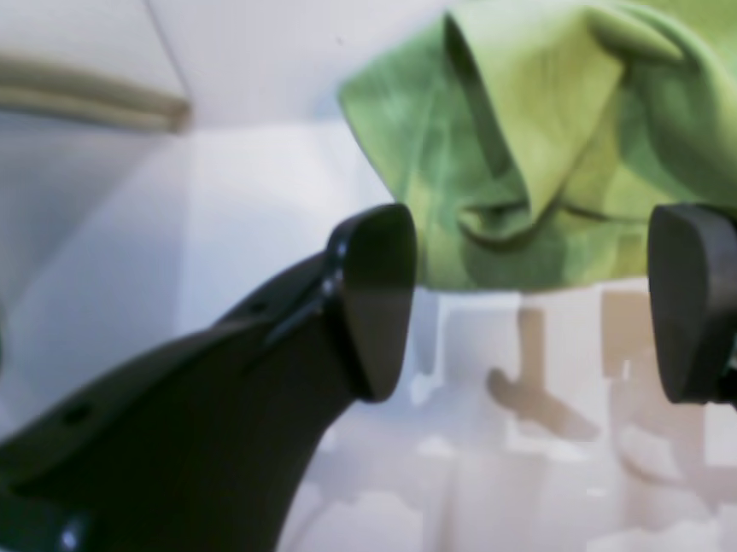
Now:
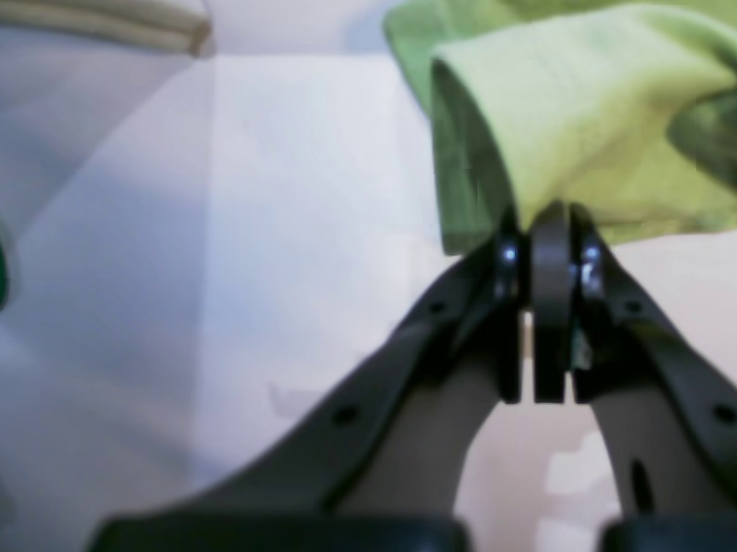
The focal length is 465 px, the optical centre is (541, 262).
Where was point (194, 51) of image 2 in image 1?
[174, 130]
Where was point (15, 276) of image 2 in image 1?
[7, 345]
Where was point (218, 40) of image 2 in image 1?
[197, 119]
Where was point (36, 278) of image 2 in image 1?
[23, 347]
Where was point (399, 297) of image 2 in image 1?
hidden
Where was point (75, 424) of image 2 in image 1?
hidden
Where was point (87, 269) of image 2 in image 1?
[69, 336]
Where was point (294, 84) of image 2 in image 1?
[262, 153]
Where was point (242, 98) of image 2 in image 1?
[215, 168]
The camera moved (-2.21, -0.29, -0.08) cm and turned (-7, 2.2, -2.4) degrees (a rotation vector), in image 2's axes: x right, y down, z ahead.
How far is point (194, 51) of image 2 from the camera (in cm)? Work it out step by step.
In image 1: (174, 130)
Lens distortion: small
Corrected for the turn = (174, 130) rotated by (7, -2.2, 2.4) degrees = (133, 43)
Disparity in x = 133 - 194 = -61 px
Pixels from centre = 133 - 541 = -408 px
Depth = (focal length * move right - pixels from centre * move ahead) / disparity = (465 * (-2.21) - (-408) * (-0.08)) / (-61) = (-1027.65 - 32.64) / (-61) = -1060.29 / (-61) = 17.4 cm
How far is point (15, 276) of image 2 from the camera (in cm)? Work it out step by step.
In image 1: (7, 345)
Lens distortion: too large to triangulate
Depth by eye: about 20.4 cm
